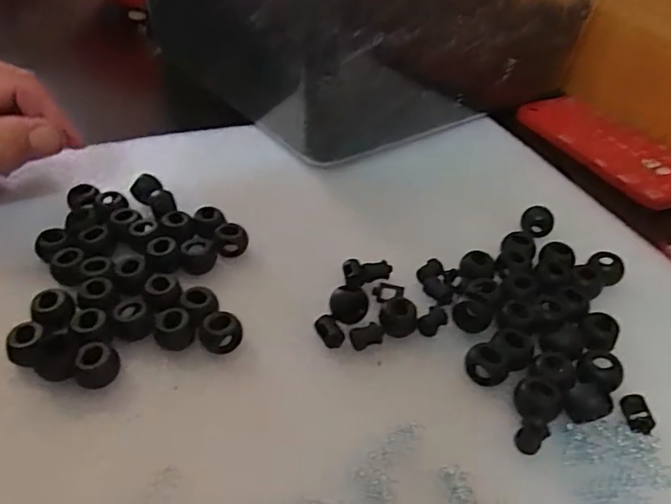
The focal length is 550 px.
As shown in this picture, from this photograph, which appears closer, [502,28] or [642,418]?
[642,418]

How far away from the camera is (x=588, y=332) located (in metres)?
0.240

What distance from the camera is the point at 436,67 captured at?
39.6cm

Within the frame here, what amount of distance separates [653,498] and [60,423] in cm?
21.7

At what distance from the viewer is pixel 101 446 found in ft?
0.657

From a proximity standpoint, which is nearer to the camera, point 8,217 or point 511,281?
point 511,281

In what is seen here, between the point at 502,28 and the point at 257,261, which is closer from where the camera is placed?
the point at 257,261

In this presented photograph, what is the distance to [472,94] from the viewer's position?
413mm

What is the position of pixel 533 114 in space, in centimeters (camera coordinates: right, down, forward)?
(15.6, -10.8, 43.0)

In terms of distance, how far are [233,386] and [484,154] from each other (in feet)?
0.847

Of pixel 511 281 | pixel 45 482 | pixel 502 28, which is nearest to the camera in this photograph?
pixel 45 482

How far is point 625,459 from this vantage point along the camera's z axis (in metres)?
0.203

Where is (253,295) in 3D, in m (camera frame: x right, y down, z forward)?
(-0.039, 0.021, 0.260)

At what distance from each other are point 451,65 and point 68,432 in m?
0.336

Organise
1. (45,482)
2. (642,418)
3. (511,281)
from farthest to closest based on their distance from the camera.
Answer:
1. (511,281)
2. (642,418)
3. (45,482)

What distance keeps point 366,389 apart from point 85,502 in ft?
0.355

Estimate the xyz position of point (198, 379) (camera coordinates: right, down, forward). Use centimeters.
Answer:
(-5.6, 5.2, 22.3)

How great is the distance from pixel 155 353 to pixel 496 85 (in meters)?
0.315

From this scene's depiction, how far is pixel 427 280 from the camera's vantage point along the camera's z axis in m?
0.265

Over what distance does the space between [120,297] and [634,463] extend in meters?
0.215

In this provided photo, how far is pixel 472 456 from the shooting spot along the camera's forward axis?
0.201 metres

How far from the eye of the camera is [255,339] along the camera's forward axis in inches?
9.49

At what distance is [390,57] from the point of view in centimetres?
38.5
